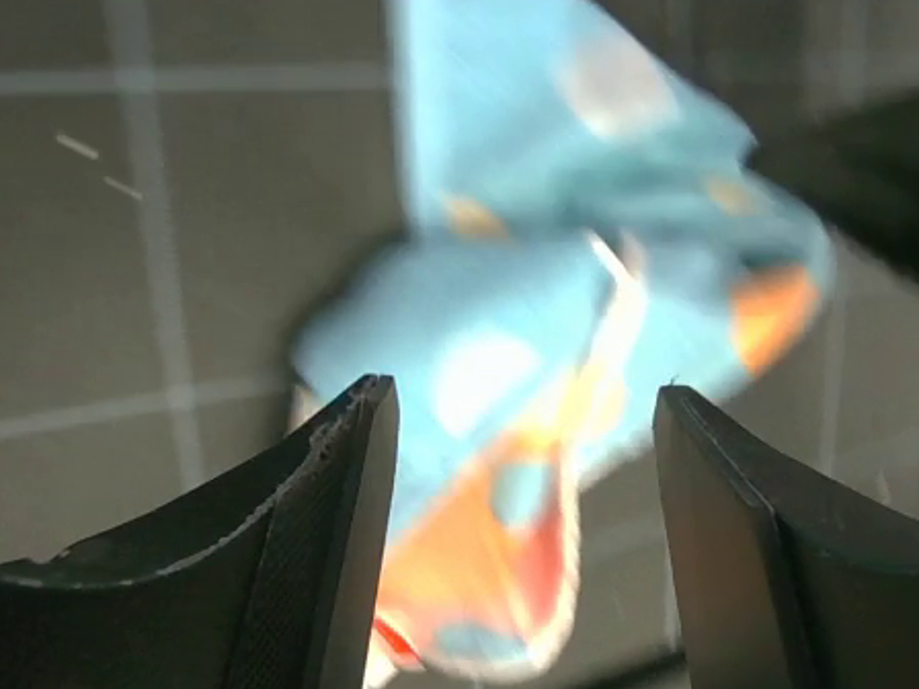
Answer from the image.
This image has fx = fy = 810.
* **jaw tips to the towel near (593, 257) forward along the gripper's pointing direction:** 11.8 cm.
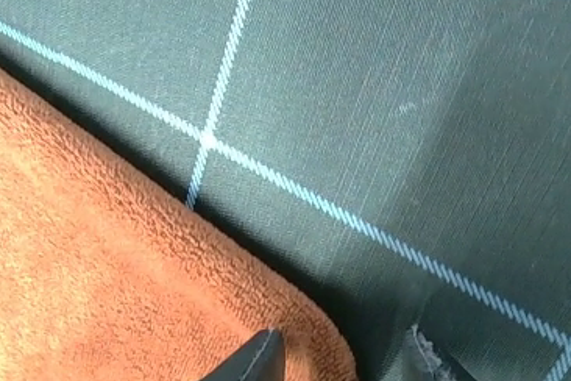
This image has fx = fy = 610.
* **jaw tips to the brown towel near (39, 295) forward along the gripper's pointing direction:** 2.6 cm.
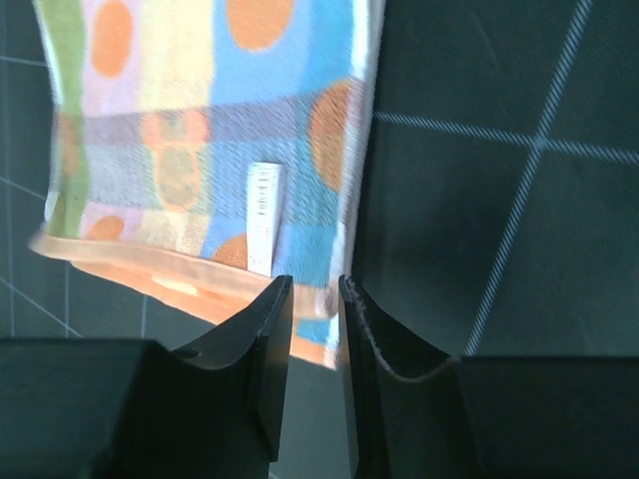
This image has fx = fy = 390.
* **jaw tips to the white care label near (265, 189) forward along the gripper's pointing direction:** 5.8 cm.
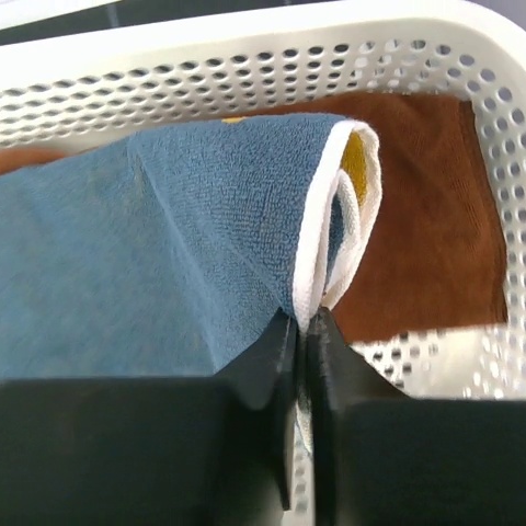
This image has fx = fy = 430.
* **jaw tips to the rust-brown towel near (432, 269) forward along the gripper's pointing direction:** 7.5 cm.
